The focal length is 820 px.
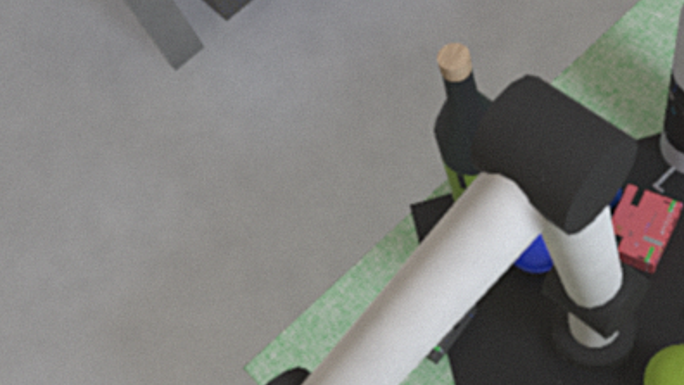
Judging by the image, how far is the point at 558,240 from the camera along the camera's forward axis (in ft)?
1.918

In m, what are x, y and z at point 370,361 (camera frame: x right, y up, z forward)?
(0.020, -0.119, 0.575)

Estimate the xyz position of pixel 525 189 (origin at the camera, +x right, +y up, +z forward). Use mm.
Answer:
(112, 3, 493)

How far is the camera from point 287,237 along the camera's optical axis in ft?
6.678

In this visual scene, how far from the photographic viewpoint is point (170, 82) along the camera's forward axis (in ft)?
7.784

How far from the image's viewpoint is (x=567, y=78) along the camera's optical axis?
107.5 centimetres

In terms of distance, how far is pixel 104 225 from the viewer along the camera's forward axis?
7.205 feet

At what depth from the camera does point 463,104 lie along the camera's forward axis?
79.5 cm

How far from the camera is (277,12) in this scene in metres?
2.395

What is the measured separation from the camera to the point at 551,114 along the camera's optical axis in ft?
1.592

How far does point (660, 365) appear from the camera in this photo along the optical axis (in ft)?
2.616
